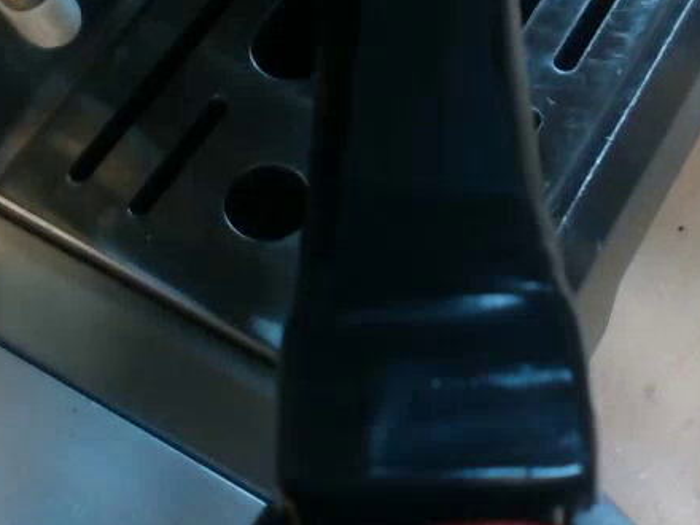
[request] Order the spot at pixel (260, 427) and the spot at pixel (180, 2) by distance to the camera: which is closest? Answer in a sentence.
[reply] The spot at pixel (260, 427) is the nearer one.
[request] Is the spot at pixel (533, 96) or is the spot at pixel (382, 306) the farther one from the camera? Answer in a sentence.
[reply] It would be the spot at pixel (533, 96).
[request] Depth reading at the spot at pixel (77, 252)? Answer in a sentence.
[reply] It's about 0.209 m away.
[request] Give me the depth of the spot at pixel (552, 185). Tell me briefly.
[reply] Approximately 0.210 m.
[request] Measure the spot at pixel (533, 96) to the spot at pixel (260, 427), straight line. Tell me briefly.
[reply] 0.096 m or so.
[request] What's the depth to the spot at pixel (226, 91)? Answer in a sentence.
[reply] I'd estimate 0.222 m.
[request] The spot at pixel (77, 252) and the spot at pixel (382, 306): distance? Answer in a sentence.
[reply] The distance is about 0.142 m.
